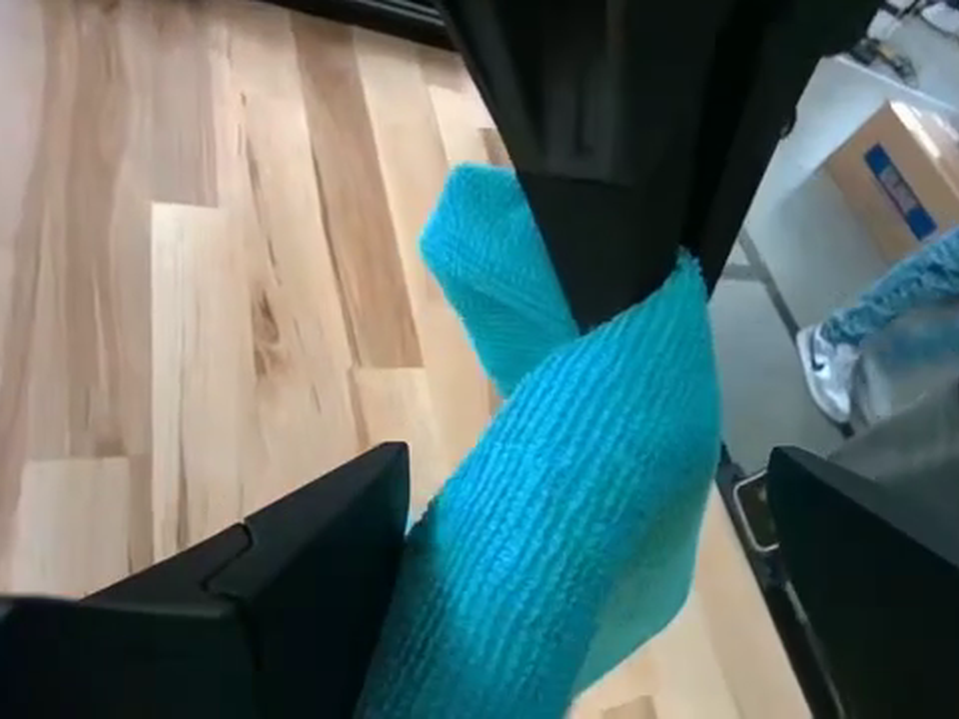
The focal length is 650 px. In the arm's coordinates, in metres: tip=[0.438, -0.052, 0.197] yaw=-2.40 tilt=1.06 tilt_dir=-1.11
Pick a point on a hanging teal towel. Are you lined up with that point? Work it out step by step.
Hanging teal towel: at (580, 502)
Where the gripper would land if lowered vertically: (603, 478)
Error right in the picture ≈ -0.014 m
Error up in the picture ≈ -0.015 m
Picture right, in the arm's axes = (cos(yaw), sin(yaw)) = (cos(-2.40), sin(-2.40)) = (-0.737, -0.675)
Picture up, in the arm's axes = (-sin(yaw), cos(yaw)) = (0.675, -0.737)
Move = error right × picture right + error up × picture up = -0.014 × (-0.737, -0.675) + (-0.015) × (0.675, -0.737) = (0.000, 0.021) m
New position = tip + move = (0.438, -0.052) + (0.000, 0.021) = (0.438, -0.031) m
Length of the move = √(0.000² + 0.021²) = 0.021 m
Lined up (within 0.02 m)? 0.021 ≥ 0.02, so no
